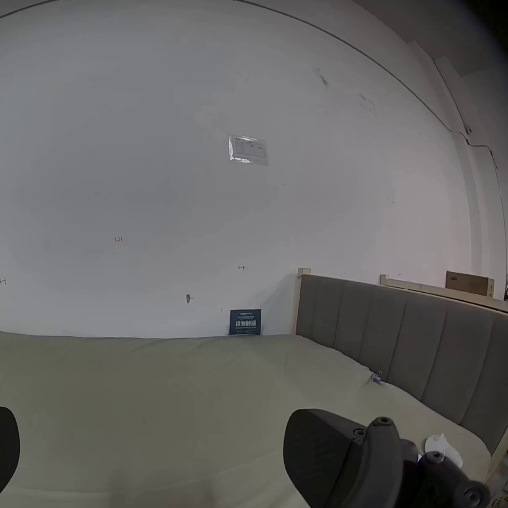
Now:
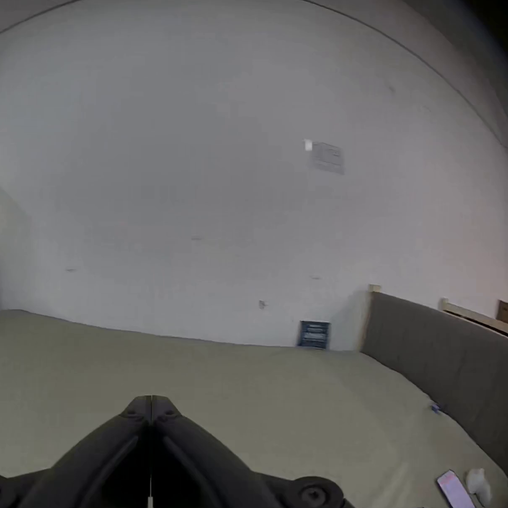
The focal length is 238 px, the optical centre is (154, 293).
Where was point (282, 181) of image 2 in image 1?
[201, 177]
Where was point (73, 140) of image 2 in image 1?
[1, 153]
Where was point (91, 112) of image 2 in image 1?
[19, 123]
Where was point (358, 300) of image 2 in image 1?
[288, 285]
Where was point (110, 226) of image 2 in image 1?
[36, 234]
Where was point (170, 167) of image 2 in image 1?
[90, 172]
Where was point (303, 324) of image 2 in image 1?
[233, 313]
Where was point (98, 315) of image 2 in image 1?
[31, 324]
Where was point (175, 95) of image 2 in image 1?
[97, 101]
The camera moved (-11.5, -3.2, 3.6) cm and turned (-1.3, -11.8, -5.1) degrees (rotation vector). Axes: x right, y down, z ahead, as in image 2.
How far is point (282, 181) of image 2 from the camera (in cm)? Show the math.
Same point in image 1: (201, 177)
Lens distortion: too large to triangulate
Depth ≈ 95.7 cm
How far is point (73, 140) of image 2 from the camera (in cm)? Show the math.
Same point in image 1: (1, 153)
Lens distortion: too large to triangulate
Depth ≈ 109.9 cm
